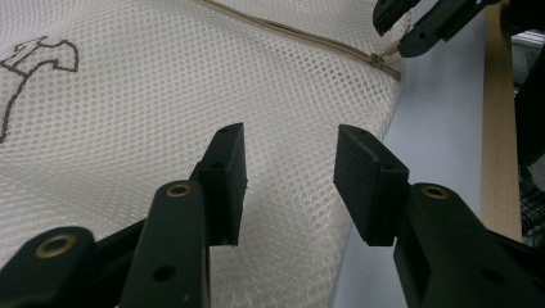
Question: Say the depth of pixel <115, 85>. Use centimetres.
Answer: 15.3 cm.

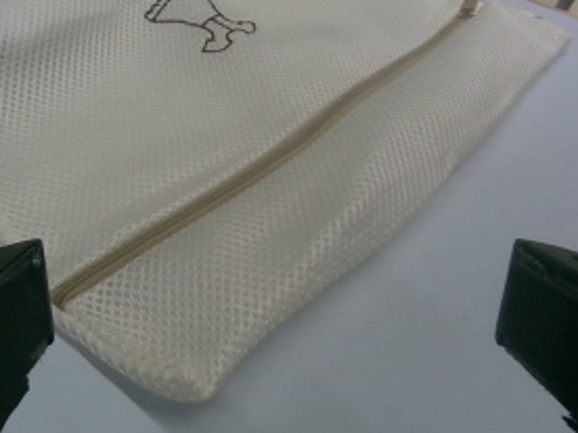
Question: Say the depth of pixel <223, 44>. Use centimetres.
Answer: 29.9 cm.

